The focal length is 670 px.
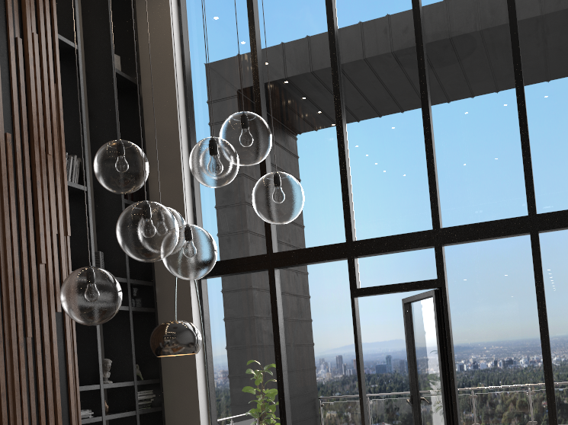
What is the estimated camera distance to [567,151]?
19.6ft

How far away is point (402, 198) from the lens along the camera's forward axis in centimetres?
651

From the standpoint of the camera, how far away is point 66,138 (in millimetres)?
6624

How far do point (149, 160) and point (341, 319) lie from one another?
2721 mm

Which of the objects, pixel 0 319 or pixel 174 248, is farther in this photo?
pixel 0 319

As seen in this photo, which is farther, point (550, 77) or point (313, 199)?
point (313, 199)

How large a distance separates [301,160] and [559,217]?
2599mm

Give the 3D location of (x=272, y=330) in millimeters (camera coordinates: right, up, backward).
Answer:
(-122, -1208, -6811)

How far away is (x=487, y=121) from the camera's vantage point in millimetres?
6317

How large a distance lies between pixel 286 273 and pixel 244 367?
108 centimetres

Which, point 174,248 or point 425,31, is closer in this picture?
point 174,248

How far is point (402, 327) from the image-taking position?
23697 mm

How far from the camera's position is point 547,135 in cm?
607

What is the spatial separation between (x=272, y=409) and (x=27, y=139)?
11.1 ft

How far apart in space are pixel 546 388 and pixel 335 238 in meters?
2.46

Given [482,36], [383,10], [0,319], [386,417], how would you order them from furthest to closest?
[386,417], [383,10], [482,36], [0,319]

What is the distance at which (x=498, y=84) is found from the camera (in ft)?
20.8

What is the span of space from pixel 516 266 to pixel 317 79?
9.08 feet

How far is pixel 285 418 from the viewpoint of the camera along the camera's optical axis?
21.2ft

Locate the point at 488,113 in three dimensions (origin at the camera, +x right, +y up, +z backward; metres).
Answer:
(1.89, 0.91, -6.33)

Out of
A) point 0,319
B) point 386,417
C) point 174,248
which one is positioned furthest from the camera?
point 386,417

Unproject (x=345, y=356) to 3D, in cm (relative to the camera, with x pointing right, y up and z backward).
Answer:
(61, -142, -645)

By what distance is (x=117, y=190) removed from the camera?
120 inches
